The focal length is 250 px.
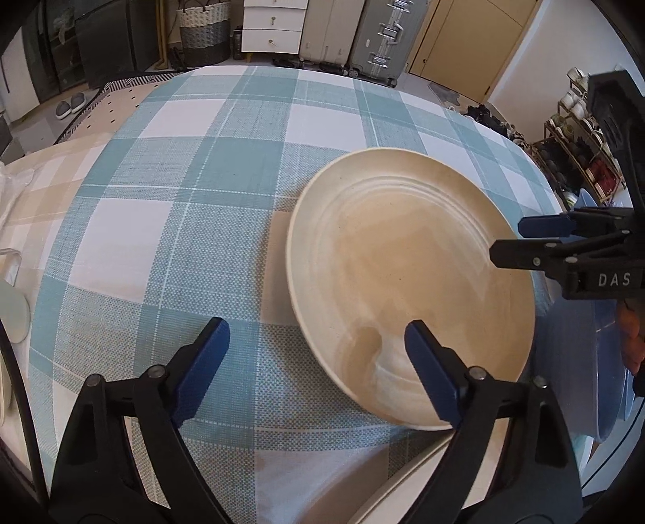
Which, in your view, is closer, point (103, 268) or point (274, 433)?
point (274, 433)

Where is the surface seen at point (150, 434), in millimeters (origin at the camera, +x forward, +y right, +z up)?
(40, -44, -48)

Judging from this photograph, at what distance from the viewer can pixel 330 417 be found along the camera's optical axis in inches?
5.11

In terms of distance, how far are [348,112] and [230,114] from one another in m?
0.148

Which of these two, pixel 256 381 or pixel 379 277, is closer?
pixel 256 381

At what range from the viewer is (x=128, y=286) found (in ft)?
0.460

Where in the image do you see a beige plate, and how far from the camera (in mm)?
(403,274), 184 mm

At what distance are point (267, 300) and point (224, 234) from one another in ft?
0.194

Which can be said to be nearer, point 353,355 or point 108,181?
point 353,355

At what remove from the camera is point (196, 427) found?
0.363ft

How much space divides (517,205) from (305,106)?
0.342 metres

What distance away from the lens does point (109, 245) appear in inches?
5.87

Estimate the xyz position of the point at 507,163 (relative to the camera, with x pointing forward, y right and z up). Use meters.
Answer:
(0.344, 0.366, 0.168)

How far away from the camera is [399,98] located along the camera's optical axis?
0.340 metres

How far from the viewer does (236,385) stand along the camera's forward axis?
0.130 meters

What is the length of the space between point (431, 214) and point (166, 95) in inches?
14.60

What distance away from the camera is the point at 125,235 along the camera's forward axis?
15.6 centimetres

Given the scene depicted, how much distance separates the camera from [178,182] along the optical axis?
0.187 m
